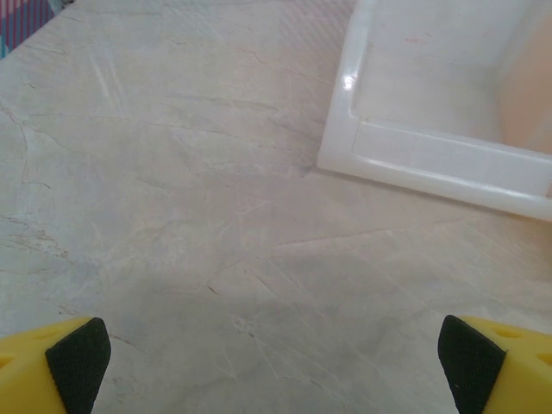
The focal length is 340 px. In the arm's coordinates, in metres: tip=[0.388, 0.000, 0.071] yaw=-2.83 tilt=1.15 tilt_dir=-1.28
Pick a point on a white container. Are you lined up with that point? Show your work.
White container: pixel (442, 108)
Where the gripper would land if lowered vertically: (268, 381)
Gap right in the image ≈ 0.123 m
Gap up in the image ≈ 0.174 m
Image right, in the arm's axes = (cos(yaw), sin(yaw)) = (cos(-2.83), sin(-2.83)) = (-0.952, -0.307)
Image up, in the arm's axes = (-sin(yaw), cos(yaw)) = (0.307, -0.952)
Move = gap right × image right + gap up × image up = 0.123 × (-0.952, -0.307) + 0.174 × (0.307, -0.952) = (-0.064, -0.203) m
Goal = tip + move = (0.388, 0.000) + (-0.064, -0.203) = (0.324, -0.203) m
Length of the move = √((-0.064)² + (-0.203)²) = 0.213 m
Lined up (within 0.02 m)? 0.213 ≥ 0.02, so no
